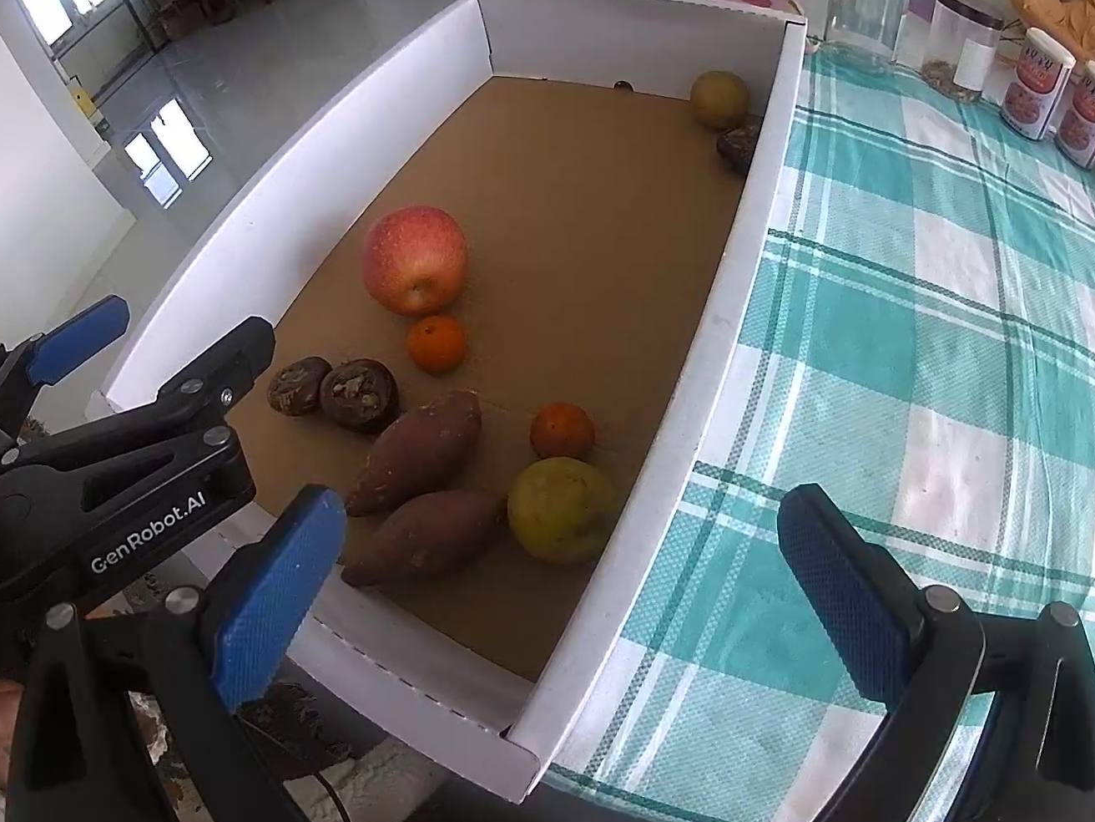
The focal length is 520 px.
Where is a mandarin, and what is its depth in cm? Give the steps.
Location: (436, 342)
Edge pixels: (436, 315), (436, 375)
Size in the image = 375 − 315 = 60 px
True size ≈ 3.5 cm
Depth = focal length × true size ÷ size in the image = 520 × 3.5 ÷ 60 = 30.3 cm
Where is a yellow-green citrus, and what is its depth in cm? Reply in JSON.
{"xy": [562, 509], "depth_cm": 21.1}
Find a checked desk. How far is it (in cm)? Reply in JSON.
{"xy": [969, 351], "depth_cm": 25.9}
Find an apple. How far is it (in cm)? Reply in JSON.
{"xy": [414, 259], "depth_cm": 27.7}
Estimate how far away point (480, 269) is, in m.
0.338
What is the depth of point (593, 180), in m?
0.369
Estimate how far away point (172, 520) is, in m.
0.085
